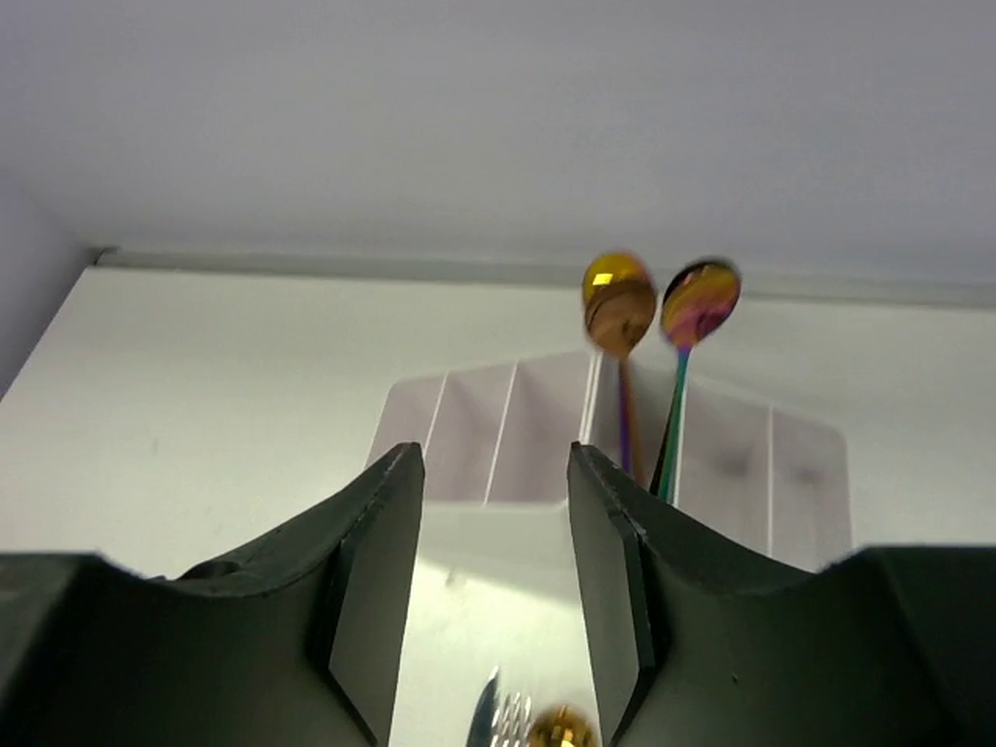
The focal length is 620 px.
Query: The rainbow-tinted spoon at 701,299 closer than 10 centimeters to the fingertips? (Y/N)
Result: N.
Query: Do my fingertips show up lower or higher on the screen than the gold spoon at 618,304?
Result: Lower.
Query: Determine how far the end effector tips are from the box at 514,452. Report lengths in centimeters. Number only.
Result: 21.2
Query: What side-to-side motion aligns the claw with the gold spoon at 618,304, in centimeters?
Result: 6.2 right
